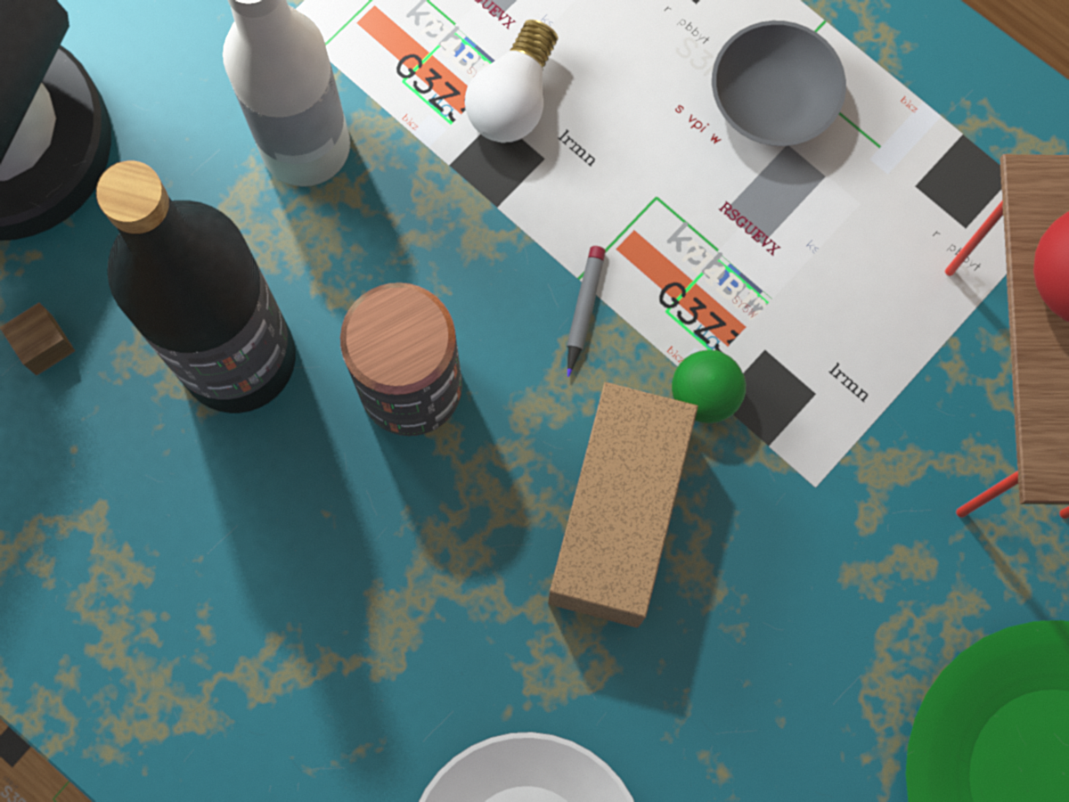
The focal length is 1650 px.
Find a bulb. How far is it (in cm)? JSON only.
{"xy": [512, 86], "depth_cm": 105.0}
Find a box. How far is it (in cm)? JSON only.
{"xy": [623, 505], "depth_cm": 97.2}
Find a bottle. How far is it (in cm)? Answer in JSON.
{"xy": [195, 292], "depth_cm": 84.9}
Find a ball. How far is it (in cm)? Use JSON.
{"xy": [709, 385], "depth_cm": 101.1}
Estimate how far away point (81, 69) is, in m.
1.069
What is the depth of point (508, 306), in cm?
107.0
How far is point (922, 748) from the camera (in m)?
0.994
